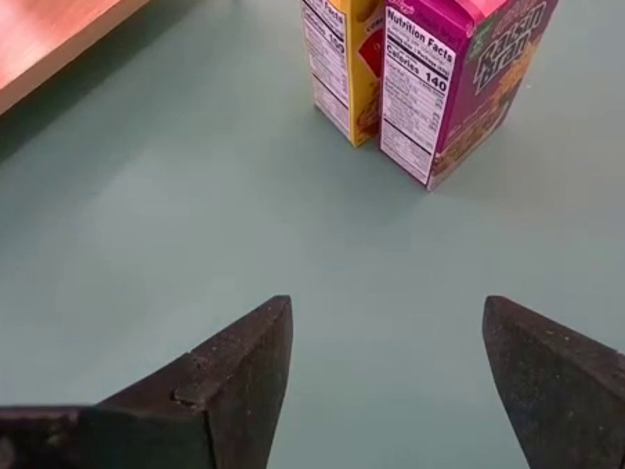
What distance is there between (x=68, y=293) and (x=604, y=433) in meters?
0.274

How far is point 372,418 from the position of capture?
0.727ft

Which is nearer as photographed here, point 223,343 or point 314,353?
point 223,343

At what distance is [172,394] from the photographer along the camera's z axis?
63mm

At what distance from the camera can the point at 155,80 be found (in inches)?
12.40

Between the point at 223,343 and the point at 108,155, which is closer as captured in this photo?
the point at 223,343

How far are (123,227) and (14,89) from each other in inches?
3.89

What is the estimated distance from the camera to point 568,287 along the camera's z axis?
0.232 metres

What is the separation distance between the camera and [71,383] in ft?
0.814

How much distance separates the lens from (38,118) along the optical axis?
31.4cm

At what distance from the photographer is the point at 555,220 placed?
247mm

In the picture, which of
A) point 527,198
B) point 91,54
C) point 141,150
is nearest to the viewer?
point 527,198

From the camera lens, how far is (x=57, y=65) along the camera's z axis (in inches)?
10.99

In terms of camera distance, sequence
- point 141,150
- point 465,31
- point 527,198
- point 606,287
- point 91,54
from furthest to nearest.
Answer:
point 91,54 > point 141,150 > point 527,198 > point 606,287 > point 465,31

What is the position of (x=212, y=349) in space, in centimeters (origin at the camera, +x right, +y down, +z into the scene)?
(-1.7, 1.9, 7.7)

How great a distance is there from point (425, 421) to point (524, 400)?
150 millimetres

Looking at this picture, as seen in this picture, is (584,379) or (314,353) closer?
(584,379)

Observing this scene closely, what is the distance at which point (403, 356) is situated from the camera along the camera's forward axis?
23.0 centimetres

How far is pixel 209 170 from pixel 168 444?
247mm

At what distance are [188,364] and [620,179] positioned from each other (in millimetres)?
276

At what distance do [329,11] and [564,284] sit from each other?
0.184 metres

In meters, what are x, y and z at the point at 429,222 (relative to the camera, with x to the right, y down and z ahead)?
(0.068, -0.007, 0.255)

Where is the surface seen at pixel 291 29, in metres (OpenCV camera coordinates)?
(-0.015, -0.145, 0.319)
